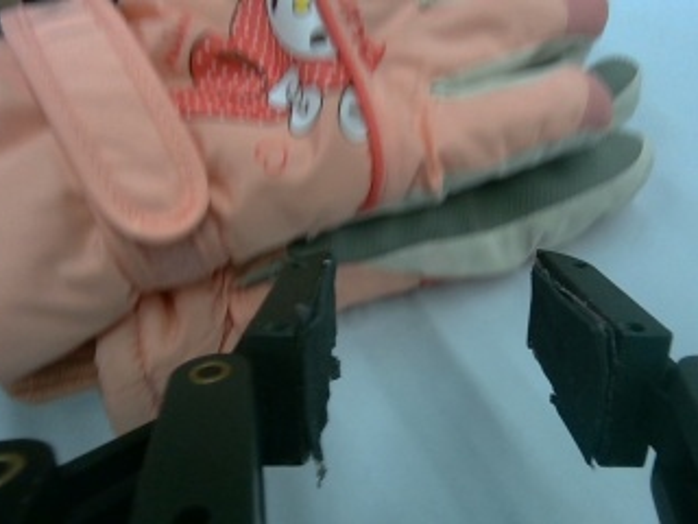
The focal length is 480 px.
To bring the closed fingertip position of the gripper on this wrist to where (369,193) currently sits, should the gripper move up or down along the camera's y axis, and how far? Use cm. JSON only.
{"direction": "up", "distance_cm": 2.6}

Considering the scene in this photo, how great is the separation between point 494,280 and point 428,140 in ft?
0.190

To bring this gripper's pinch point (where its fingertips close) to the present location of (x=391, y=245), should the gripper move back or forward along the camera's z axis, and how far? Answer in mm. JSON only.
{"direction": "forward", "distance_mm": 40}

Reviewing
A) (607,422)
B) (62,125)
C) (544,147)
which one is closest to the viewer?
(607,422)

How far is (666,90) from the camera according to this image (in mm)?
196

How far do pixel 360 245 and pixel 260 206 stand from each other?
0.036 m

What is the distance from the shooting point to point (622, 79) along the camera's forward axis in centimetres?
16.3

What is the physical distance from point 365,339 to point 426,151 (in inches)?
2.60

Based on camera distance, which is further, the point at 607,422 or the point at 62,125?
the point at 62,125

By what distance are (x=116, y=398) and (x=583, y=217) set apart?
0.484ft

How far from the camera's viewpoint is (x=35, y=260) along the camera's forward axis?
0.118 m

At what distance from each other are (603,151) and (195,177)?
0.432ft

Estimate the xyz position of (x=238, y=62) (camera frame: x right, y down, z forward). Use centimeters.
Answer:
(-3.0, -5.6, 13.5)

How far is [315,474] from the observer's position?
14.3 cm

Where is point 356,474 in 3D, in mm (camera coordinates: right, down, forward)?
(3, 63, 141)

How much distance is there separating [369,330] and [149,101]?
0.309 feet

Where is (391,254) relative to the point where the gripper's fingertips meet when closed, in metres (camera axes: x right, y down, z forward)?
(-0.006, -0.009, 0.039)

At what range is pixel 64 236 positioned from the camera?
4.71 inches

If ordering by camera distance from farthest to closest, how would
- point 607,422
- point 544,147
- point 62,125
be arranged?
point 544,147, point 62,125, point 607,422

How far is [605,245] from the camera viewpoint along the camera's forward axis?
163 mm

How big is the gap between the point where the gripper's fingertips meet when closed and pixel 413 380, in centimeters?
5.2

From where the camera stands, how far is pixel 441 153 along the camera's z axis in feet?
0.444

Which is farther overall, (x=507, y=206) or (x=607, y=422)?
(x=507, y=206)

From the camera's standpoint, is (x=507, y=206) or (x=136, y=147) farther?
(x=507, y=206)

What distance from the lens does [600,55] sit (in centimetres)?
21.2

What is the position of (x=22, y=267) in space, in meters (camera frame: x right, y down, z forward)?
(-0.075, 0.001, 0.117)

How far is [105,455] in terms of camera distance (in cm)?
6.4
